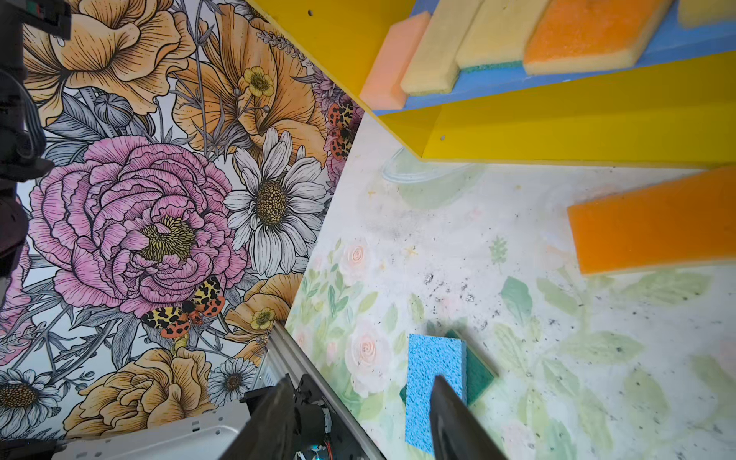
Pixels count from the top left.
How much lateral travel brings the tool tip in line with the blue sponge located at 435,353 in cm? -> 9.6 centimetres right
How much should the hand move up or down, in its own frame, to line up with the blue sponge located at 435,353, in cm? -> 17.2 centimetres down
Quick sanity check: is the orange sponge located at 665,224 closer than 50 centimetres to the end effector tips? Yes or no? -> yes
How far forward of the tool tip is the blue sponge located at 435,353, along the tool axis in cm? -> 16.7 centimetres
